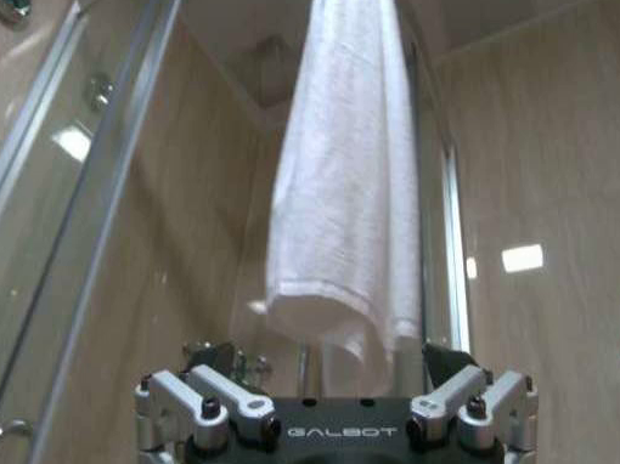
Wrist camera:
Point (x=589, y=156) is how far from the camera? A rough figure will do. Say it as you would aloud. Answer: One hundred twelve centimetres.
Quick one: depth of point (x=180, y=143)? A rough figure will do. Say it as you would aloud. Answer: One hundred forty-three centimetres.
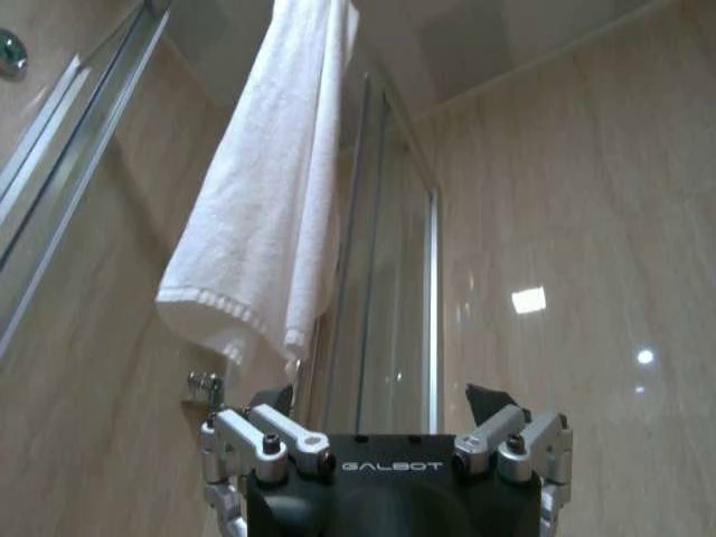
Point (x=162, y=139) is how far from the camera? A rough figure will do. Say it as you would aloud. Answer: One hundred thirty-six centimetres.
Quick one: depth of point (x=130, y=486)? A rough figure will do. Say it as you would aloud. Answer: One hundred eleven centimetres.
